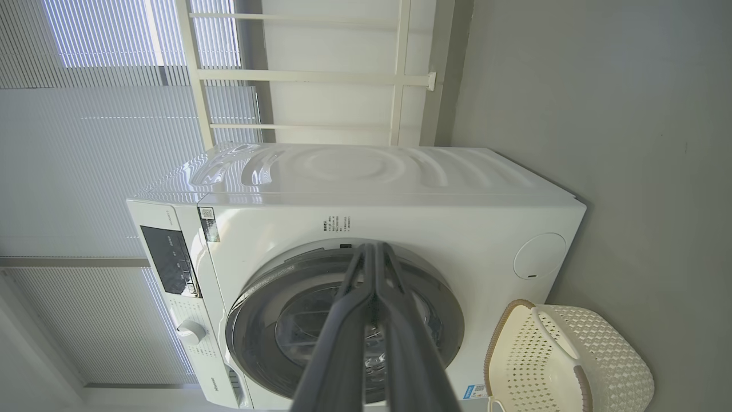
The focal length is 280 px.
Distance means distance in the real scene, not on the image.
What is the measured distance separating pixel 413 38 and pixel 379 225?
88.9 centimetres

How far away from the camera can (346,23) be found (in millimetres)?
967

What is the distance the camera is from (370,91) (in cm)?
107.8

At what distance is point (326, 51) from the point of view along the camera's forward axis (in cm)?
99.4

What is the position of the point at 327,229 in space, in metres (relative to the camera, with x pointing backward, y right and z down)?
(-0.394, -0.052, 0.035)

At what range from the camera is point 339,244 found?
15.37 inches

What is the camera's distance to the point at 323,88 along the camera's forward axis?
106.2cm

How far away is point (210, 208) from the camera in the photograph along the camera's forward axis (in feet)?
1.237

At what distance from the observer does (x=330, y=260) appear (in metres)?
0.380

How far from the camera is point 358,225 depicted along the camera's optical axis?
0.394 m

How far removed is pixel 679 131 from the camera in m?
0.301

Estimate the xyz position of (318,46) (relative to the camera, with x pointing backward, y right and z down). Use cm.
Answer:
(-98.7, -16.6, -55.9)

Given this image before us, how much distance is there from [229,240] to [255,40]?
2.862ft

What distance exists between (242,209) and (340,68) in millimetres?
826

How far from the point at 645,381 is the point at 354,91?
1.066 m

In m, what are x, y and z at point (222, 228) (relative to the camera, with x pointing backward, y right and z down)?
(-0.387, -0.198, 0.033)

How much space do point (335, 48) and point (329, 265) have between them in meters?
0.884
